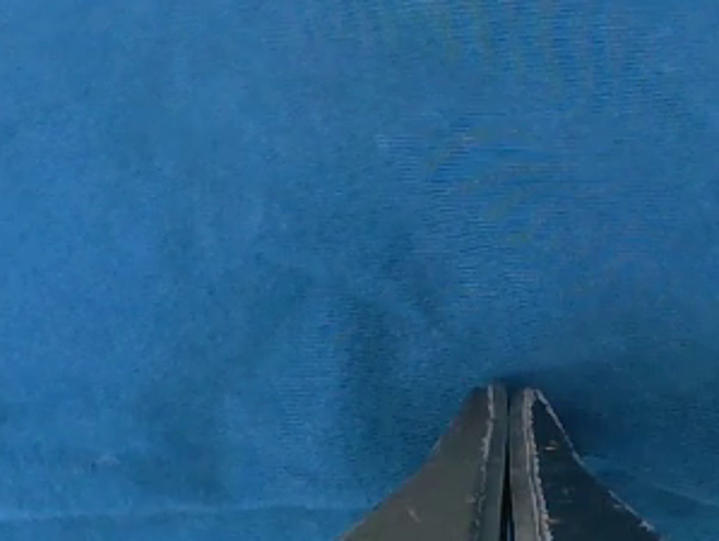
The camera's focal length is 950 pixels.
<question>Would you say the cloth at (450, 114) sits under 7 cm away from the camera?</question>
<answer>No</answer>
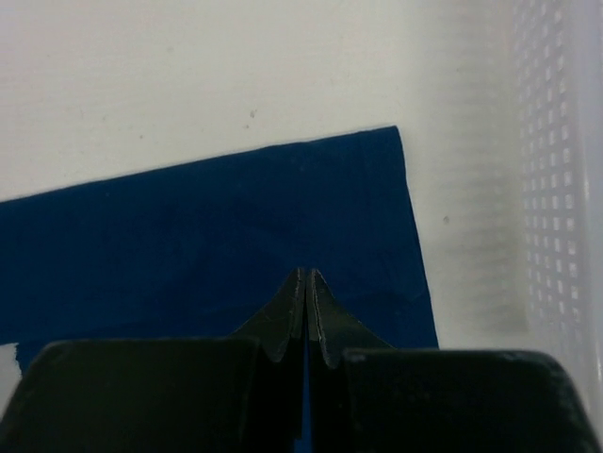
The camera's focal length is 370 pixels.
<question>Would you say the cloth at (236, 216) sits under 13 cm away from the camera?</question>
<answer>No</answer>
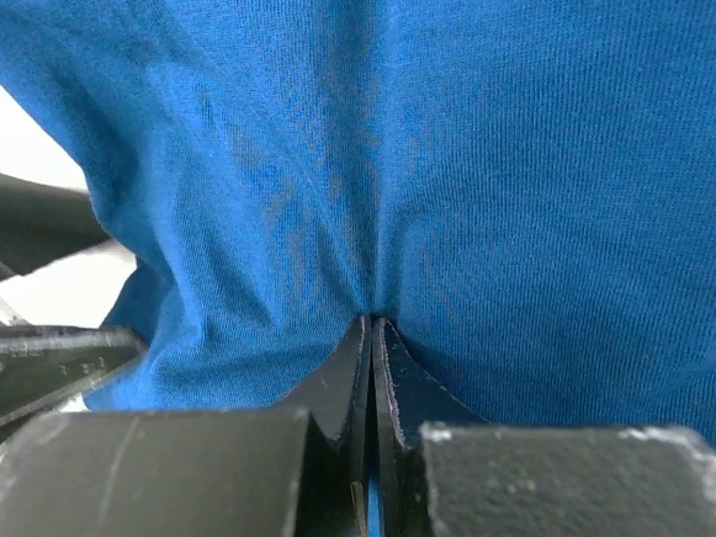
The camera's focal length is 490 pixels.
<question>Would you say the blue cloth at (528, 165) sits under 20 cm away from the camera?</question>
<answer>Yes</answer>
